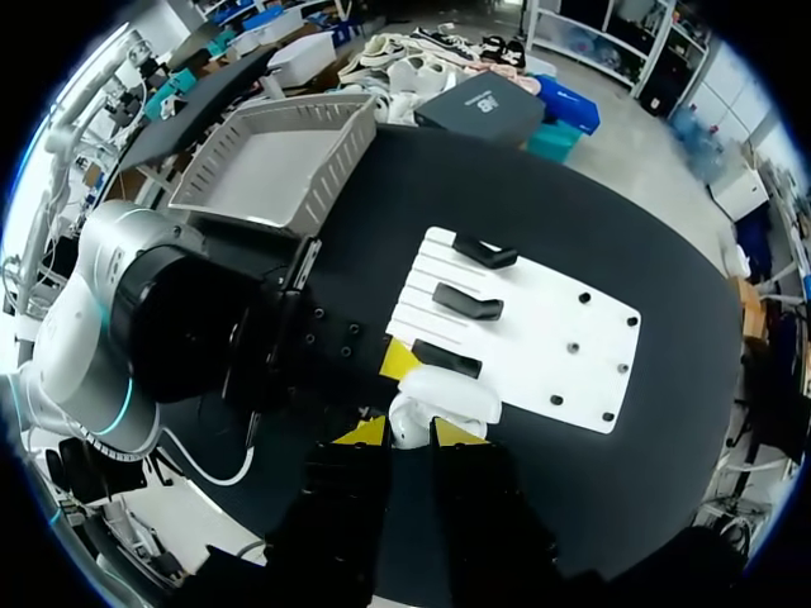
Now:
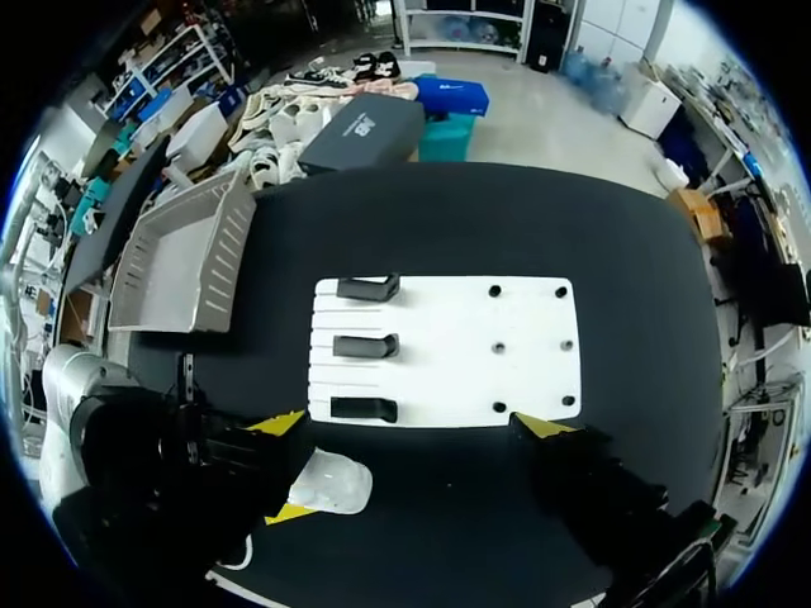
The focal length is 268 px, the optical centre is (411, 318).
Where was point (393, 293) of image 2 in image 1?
[505, 264]
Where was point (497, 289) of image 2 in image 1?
[587, 297]
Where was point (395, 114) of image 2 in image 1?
[519, 104]
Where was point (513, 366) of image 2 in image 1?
[578, 369]
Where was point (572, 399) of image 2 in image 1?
[611, 417]
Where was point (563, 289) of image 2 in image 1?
[634, 319]
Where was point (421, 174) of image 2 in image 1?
[546, 169]
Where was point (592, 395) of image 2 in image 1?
[625, 421]
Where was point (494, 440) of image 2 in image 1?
[543, 430]
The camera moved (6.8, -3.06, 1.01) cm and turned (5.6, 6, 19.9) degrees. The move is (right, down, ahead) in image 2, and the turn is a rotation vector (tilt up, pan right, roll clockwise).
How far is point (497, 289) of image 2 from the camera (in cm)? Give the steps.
Match in image 1: (587, 297)
Lens distortion: too large to triangulate
Depth by eye ≈ 26.9 cm
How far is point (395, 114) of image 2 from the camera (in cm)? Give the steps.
Match in image 1: (519, 104)
Lens distortion: too large to triangulate
Depth by eye ≈ 54.7 cm
